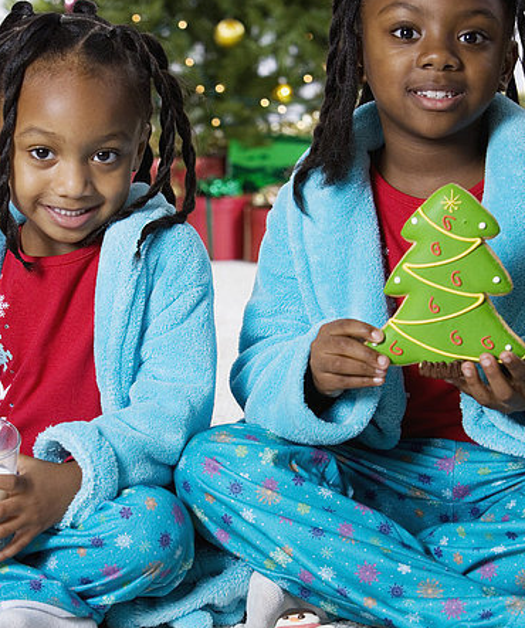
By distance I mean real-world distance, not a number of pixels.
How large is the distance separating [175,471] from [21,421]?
0.62ft

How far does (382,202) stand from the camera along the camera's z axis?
1.46 meters

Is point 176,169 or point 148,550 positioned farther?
point 176,169

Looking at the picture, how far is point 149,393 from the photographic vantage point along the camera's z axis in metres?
1.36

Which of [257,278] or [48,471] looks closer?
[48,471]

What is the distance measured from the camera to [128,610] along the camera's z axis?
135 cm

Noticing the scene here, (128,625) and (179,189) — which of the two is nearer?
(128,625)

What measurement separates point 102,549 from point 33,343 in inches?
10.6

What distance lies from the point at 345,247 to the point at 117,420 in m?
0.33

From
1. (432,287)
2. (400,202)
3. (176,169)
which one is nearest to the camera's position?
(432,287)

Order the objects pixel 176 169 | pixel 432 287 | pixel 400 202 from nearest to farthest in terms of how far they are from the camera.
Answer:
pixel 432 287 < pixel 400 202 < pixel 176 169

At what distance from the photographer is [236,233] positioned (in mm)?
3646

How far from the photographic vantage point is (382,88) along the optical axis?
1.36 m

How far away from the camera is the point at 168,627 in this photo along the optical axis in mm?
1355

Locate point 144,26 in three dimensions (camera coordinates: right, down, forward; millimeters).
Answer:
(-343, -834, 3532)

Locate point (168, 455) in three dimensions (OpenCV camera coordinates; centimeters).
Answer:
(-10, 16, 135)

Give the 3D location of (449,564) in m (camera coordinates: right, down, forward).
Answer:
(0.20, 0.27, 1.32)

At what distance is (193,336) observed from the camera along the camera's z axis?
139 centimetres

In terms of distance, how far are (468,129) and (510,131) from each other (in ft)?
0.17

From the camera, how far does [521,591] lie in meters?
1.28

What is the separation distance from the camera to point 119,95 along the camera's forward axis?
136 cm

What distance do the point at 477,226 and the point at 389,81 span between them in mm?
233

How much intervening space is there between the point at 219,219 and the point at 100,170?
225cm
